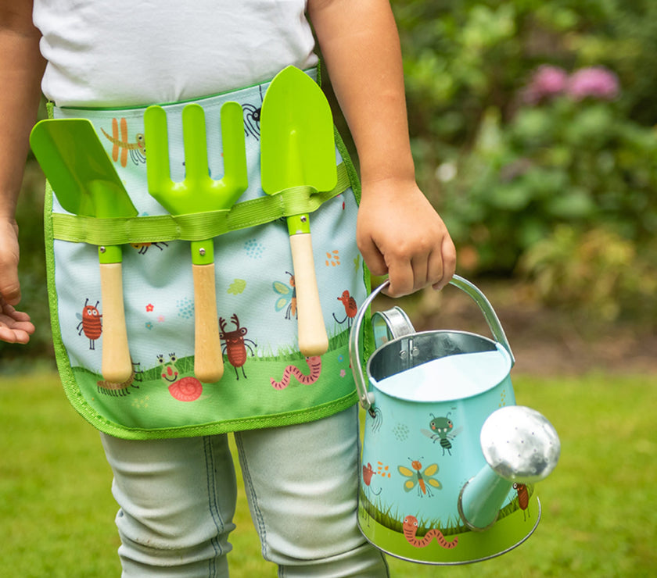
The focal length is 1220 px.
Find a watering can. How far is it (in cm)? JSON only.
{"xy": [445, 440], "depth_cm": 81.6}
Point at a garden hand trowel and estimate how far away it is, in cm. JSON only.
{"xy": [298, 167], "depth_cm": 87.5}
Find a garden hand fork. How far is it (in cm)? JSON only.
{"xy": [198, 202], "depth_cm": 85.5}
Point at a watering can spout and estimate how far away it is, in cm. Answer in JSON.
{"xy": [508, 462], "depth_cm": 74.4}
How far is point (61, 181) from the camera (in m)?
0.865
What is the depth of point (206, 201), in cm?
85.6
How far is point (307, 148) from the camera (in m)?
0.878
